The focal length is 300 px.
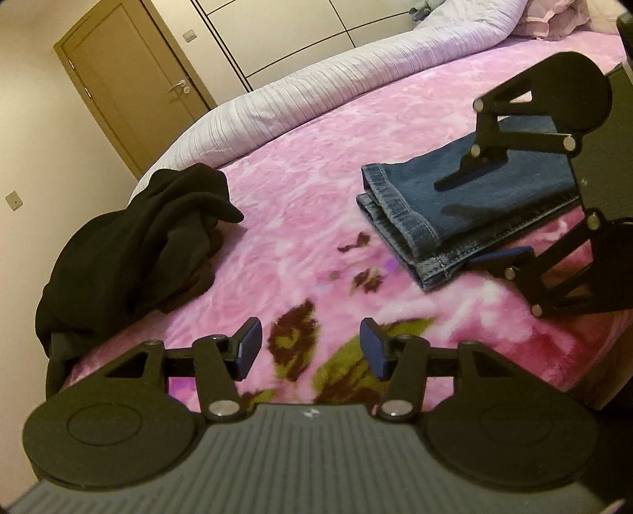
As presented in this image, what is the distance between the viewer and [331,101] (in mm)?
740

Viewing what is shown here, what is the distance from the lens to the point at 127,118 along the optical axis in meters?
1.562

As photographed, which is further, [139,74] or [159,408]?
[139,74]

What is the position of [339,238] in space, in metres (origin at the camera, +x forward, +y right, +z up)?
(0.291, 0.027, 0.020)

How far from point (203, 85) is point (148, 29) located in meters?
0.613

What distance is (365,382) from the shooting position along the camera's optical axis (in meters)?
0.165

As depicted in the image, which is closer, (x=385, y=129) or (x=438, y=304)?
(x=438, y=304)

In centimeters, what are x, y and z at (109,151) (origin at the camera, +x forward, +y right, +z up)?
(157.3, -137.8, 73.0)

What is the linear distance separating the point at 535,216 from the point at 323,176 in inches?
12.42

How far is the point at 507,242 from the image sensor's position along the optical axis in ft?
0.583

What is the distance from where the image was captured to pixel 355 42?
166.9cm

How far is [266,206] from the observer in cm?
44.6

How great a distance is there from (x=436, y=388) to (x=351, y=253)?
0.151m

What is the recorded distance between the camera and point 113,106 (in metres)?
1.477

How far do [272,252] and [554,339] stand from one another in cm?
28.2

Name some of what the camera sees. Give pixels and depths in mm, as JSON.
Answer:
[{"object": "brown door", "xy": [131, 91], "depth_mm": 1470}, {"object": "pink floral blanket", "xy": [301, 206], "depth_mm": 390}, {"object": "white rolled duvet", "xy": [356, 87], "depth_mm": 727}, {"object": "crumpled black garment", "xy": [139, 241], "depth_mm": 279}]

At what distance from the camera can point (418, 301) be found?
0.188 metres

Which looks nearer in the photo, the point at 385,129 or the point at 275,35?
the point at 385,129
